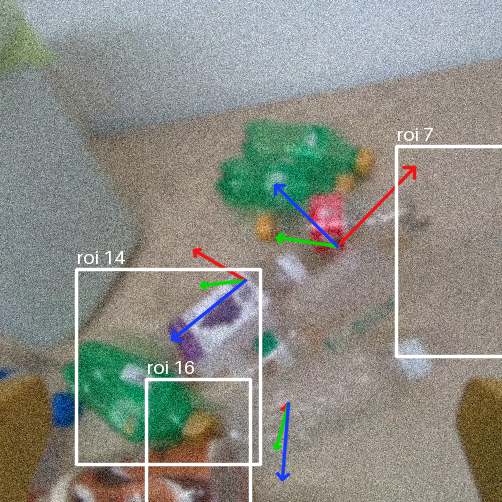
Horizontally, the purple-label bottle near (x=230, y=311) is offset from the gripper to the left.
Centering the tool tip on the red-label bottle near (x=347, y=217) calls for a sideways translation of 89 mm right.
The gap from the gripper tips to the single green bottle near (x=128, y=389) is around 314 mm.
